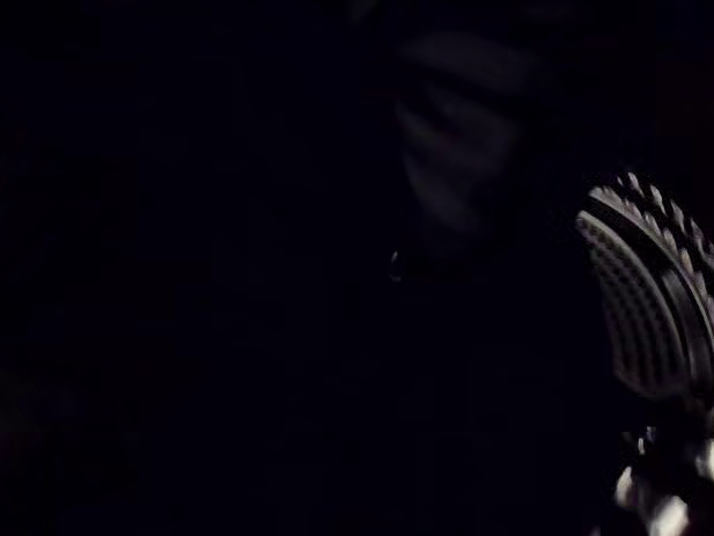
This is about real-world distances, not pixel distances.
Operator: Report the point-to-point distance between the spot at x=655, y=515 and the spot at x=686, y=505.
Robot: 0.9 cm
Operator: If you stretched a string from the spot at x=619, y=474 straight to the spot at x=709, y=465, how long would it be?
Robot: 2.7 cm
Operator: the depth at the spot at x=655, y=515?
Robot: 9.5 cm
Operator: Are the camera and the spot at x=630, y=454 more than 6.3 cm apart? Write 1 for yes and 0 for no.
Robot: 1
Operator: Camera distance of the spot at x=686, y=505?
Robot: 9.4 cm
